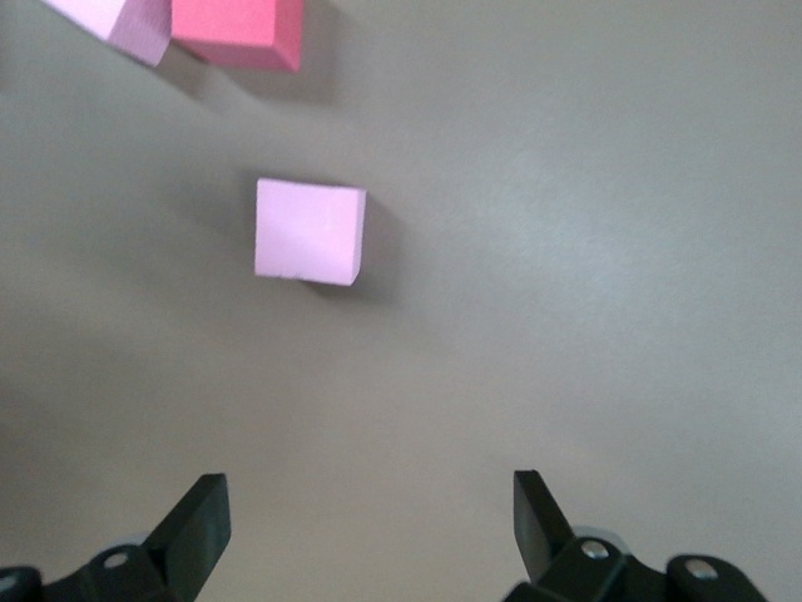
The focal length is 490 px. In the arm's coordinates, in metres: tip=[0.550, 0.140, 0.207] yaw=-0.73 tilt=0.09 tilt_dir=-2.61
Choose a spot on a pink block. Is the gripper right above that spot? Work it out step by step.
Pink block: at (307, 225)
Spot straight below the gripper: (394, 325)
Offset right in the picture ~ -0.049 m
Offset up in the picture ~ 0.079 m
Picture right, in the arm's axes = (cos(yaw), sin(yaw)) = (cos(-0.73), sin(-0.73)) = (0.745, -0.667)
Picture up, in the arm's axes = (-sin(yaw), cos(yaw)) = (0.667, 0.745)
Move = offset right * picture right + offset up * picture up = -0.049 * (0.745, -0.667) + 0.079 * (0.667, 0.745) = (0.016, 0.092) m
New position = tip + move = (0.550, 0.140) + (0.016, 0.092) = (0.566, 0.232) m
Distance to move = sqrt(0.016**2 + 0.092**2) = 0.093 m
Lined up (within 0.02 m)? 0.093 >= 0.02, so no
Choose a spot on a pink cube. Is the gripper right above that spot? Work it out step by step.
Pink cube: at (134, 25)
Spot straight below the gripper: (394, 325)
Offset right in the picture ~ -0.153 m
Offset up in the picture ~ 0.200 m
Picture right, in the arm's axes = (cos(yaw), sin(yaw)) = (cos(-0.73), sin(-0.73)) = (0.745, -0.667)
Picture up, in the arm's axes = (-sin(yaw), cos(yaw)) = (0.667, 0.745)
Move = offset right * picture right + offset up * picture up = -0.153 * (0.745, -0.667) + 0.200 * (0.667, 0.745) = (0.019, 0.251) m
New position = tip + move = (0.550, 0.140) + (0.019, 0.251) = (0.569, 0.391) m
Distance to move = sqrt(0.019**2 + 0.251**2) = 0.252 m
Lined up (within 0.02 m)? 0.252 >= 0.02, so no
